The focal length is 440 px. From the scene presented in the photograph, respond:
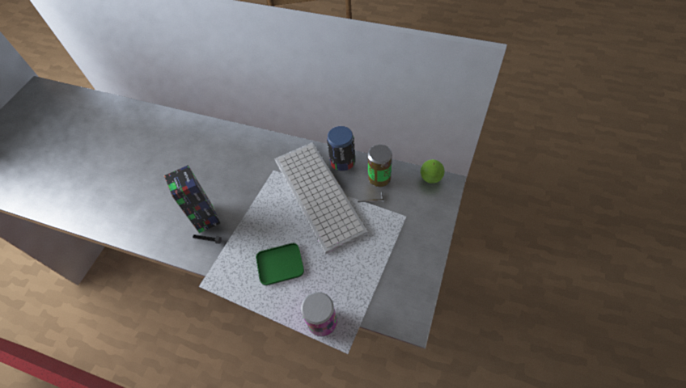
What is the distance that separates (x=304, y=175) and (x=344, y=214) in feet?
0.587

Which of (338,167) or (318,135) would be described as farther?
(318,135)

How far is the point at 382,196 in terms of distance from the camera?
124.8 centimetres

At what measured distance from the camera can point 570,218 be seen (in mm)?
2129

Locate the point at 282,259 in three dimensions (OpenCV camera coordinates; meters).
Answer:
(-0.160, 0.175, 1.165)

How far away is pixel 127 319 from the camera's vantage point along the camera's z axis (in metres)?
1.998

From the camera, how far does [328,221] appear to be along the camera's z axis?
3.947 feet

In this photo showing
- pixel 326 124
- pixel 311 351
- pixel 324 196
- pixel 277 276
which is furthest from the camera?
pixel 311 351

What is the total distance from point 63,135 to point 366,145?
3.381 feet

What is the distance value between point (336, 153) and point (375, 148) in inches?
4.49

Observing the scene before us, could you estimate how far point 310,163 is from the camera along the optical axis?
131.3cm

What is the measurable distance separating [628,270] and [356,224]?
1492 mm

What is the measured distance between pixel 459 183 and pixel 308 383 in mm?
1083

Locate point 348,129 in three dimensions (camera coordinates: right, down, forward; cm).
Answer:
(1.5, -18.1, 123.7)

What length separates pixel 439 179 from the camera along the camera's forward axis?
123.5 cm

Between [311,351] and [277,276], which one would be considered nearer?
[277,276]

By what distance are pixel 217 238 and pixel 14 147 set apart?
0.830 meters

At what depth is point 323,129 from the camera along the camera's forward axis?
1.632 meters

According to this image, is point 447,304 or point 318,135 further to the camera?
point 447,304

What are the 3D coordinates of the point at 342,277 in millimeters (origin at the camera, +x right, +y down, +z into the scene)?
(-1, 215, 1130)

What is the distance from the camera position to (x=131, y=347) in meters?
1.927

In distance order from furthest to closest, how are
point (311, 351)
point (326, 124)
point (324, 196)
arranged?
point (311, 351), point (326, 124), point (324, 196)

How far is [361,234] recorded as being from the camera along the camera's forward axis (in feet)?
3.866
